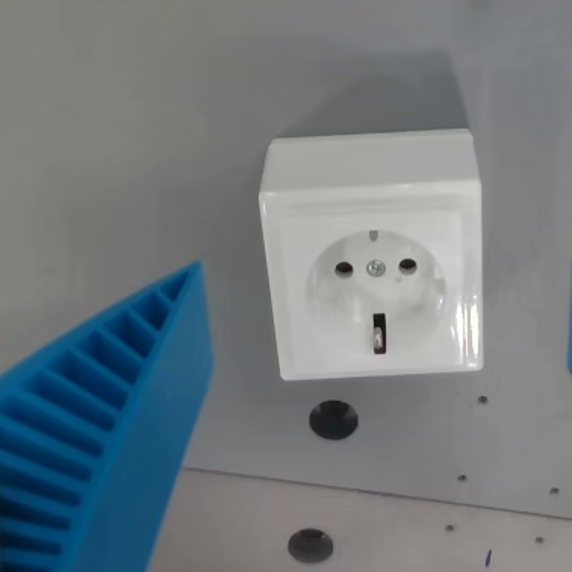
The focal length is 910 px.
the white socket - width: 0.060 m
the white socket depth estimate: 0.251 m
